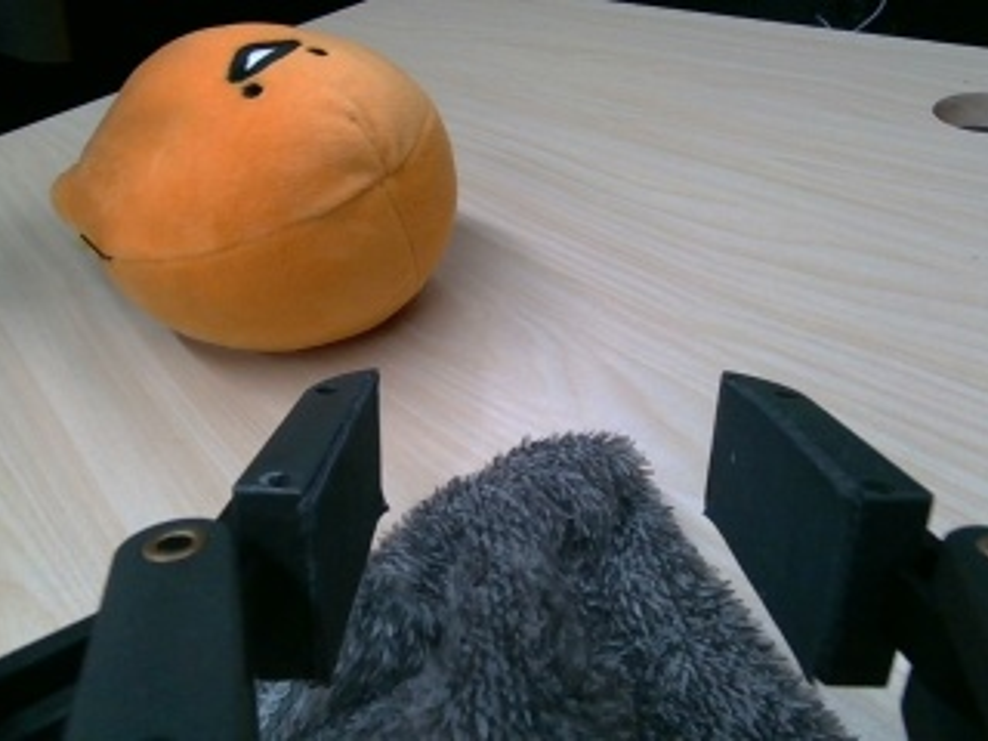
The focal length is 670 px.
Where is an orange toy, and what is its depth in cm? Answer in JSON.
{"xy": [251, 192], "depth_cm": 20.3}
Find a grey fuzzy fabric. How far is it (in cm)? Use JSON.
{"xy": [551, 625], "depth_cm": 13.1}
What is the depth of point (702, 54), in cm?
43.7
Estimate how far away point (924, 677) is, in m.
0.064
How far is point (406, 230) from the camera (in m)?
0.227
